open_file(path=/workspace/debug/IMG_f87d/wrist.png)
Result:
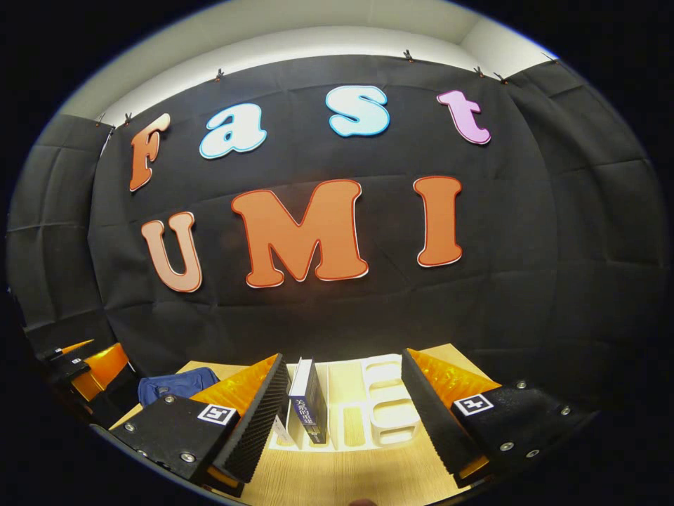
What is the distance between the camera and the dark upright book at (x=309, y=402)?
32.9 cm

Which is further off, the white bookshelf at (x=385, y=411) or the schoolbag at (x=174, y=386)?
the schoolbag

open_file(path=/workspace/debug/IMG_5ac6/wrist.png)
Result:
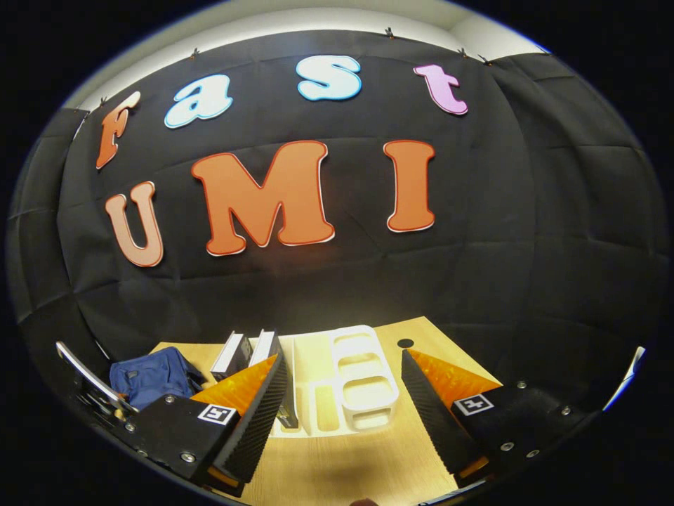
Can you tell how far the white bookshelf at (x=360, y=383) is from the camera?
34.2 cm

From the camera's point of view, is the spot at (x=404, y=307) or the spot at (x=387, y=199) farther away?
the spot at (x=404, y=307)

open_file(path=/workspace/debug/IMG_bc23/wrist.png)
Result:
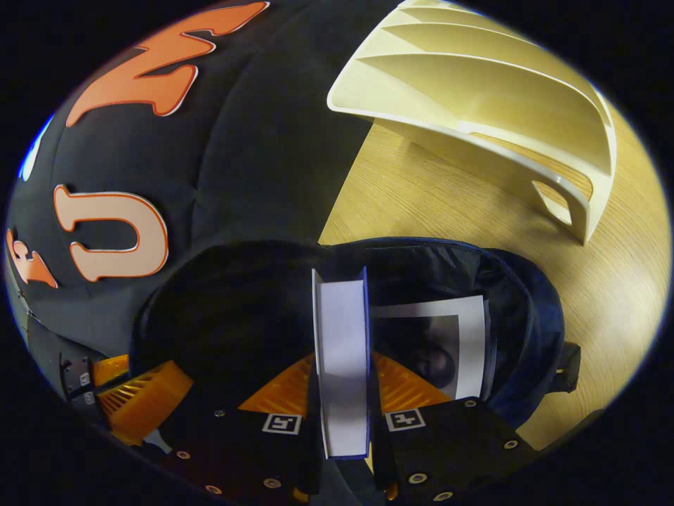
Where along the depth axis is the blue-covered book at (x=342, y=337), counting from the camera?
12.6 cm

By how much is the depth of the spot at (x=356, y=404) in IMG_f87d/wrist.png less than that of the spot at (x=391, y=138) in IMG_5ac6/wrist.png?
7.5 cm

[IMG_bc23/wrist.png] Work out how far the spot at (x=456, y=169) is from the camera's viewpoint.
24.2 cm

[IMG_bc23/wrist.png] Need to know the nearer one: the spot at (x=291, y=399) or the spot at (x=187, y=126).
the spot at (x=291, y=399)

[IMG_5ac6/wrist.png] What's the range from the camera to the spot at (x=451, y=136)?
59.9 cm

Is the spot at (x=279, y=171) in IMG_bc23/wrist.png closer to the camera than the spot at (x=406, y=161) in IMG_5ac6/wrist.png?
yes

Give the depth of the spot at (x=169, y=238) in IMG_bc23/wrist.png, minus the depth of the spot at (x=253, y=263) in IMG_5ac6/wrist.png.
-23.9 cm

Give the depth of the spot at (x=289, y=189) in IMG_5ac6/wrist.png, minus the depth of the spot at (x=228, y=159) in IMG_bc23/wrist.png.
21.7 cm

